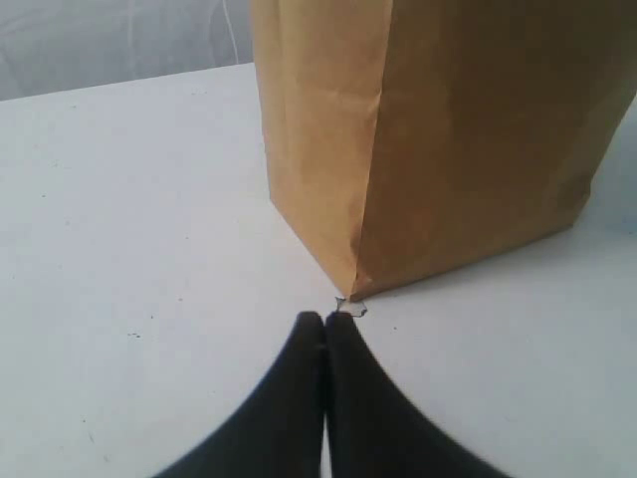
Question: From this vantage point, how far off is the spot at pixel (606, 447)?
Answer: 232mm or so.

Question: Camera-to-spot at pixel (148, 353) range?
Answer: Roughly 294mm.

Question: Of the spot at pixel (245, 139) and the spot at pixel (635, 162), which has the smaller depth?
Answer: The spot at pixel (635, 162) is closer to the camera.

